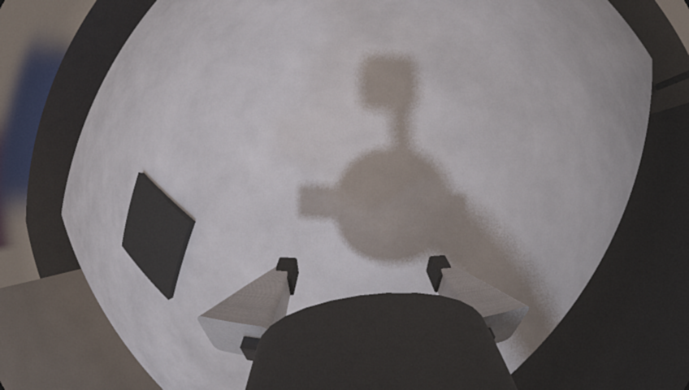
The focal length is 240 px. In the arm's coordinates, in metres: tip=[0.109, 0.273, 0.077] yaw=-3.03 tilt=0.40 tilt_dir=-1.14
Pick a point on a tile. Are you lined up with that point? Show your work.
Tile: at (156, 235)
Spot straight below the gripper: (368, 240)
Gap right in the image ≈ -0.221 m
Gap up in the image ≈ -0.008 m (measured in the arm's xy plane; from this camera angle, the point appears above the landing spot)
Image right, in the arm's axes = (cos(yaw), sin(yaw)) = (cos(-3.03), sin(-3.03)) = (-0.994, -0.111)
Image up, in the arm's axes = (-sin(yaw), cos(yaw)) = (0.111, -0.994)
Move = gap right * image right + gap up * image up = -0.221 * (-0.994, -0.111) + (-0.008) * (0.111, -0.994) = (0.219, 0.032) m
New position = tip + move = (0.109, 0.273) + (0.219, 0.032) = (0.328, 0.305) m
Distance to move = sqrt(0.219^2 + 0.032^2) = 0.221 m
Lined up (within 0.02 m)? 0.221 >= 0.02, so no
